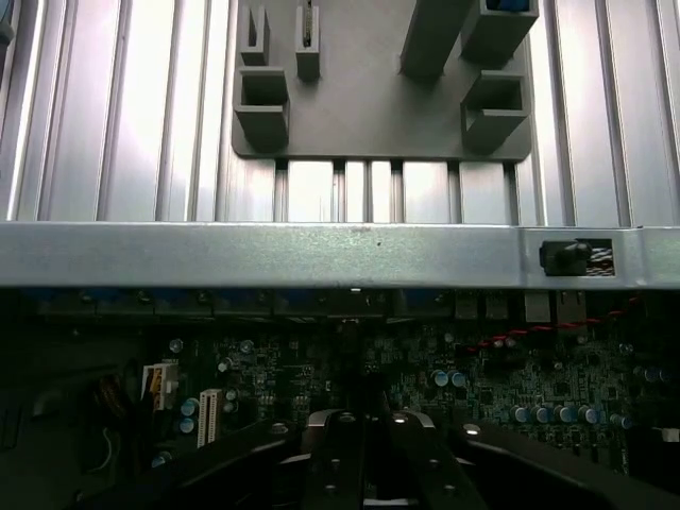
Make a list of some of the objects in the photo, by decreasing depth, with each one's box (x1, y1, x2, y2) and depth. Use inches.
1. silver metal bar: [604, 0, 677, 226], 11.6 in
2. silver metal bar: [555, 0, 619, 227], 11.5 in
3. silver metal bar: [459, 163, 510, 224], 11.4 in
4. silver metal bar: [403, 162, 450, 224], 11.4 in
5. silver metal bar: [156, 0, 207, 221], 11.3 in
6. silver metal bar: [287, 162, 334, 222], 11.2 in
7. silver metal bar: [100, 0, 174, 221], 11.1 in
8. silver metal bar: [42, 0, 121, 221], 11.1 in
9. blue capacitor: [449, 371, 465, 388], 9.5 in
10. blue capacitor: [432, 370, 448, 387], 9.5 in
11. blue capacitor: [510, 406, 529, 423], 9.4 in
12. white connector: [197, 389, 223, 447], 9.1 in
13. white connector: [141, 363, 178, 411], 8.8 in
14. silver metal bar: [0, 222, 680, 290], 4.1 in

